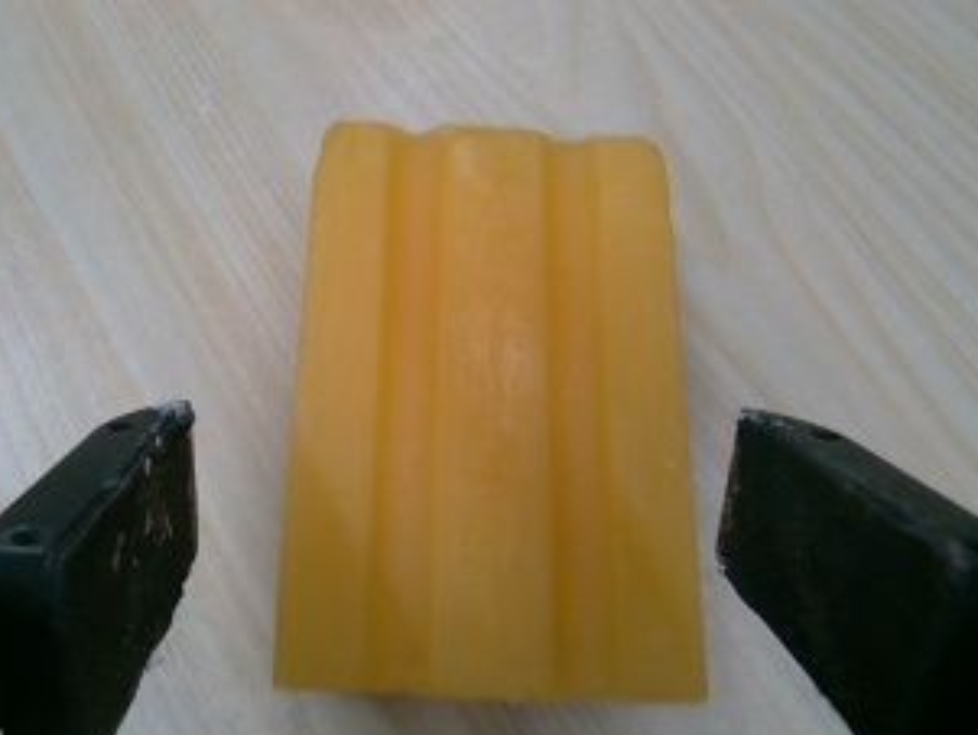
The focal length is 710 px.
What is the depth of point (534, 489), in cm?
12.2
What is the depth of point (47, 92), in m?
0.180
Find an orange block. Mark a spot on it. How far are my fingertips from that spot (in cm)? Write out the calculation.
Where the fingertips would meet: at (444, 431), depth ≈ 11.2 cm
Orange block: at (492, 417), depth ≈ 12.5 cm
Ahead = object depth − fingertip depth = 12.5 − 11.2 = 1.3 cm
Right of the fingertips ≈ 0.9 cm
Down from the fingertips ≈ -0.2 cm
Straight-line distance = √(ahead² + right² + down²) = √(1.3² + 0.9² + (-0.2)²) = 1.6 cm
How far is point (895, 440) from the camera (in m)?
0.161
